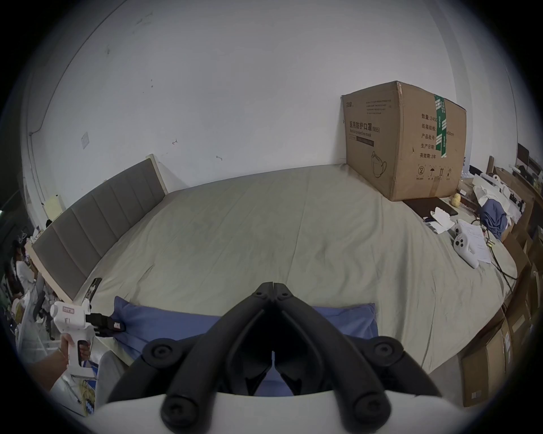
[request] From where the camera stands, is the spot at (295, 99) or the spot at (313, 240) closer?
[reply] the spot at (313, 240)
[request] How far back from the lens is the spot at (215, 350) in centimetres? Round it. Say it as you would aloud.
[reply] five centimetres
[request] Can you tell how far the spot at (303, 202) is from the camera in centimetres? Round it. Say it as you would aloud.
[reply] sixty-six centimetres
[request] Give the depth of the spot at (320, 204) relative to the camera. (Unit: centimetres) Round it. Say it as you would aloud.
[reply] sixty-two centimetres
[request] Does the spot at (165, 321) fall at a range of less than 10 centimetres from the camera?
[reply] no
